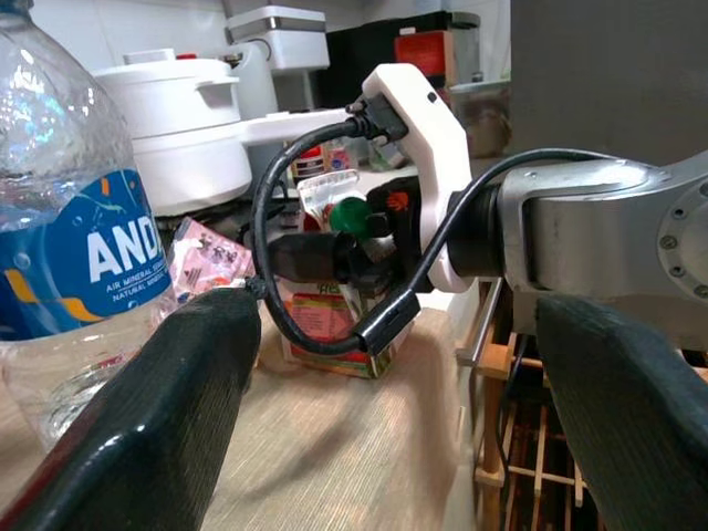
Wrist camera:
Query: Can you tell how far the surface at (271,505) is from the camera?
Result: That's 192mm.
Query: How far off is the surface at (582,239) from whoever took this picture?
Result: I'd estimate 185mm.
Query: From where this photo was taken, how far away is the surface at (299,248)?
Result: I'd say 245mm.
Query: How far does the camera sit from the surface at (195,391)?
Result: The camera is 65mm from the surface at (195,391).
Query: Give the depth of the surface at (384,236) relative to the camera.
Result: Estimated at 234mm.
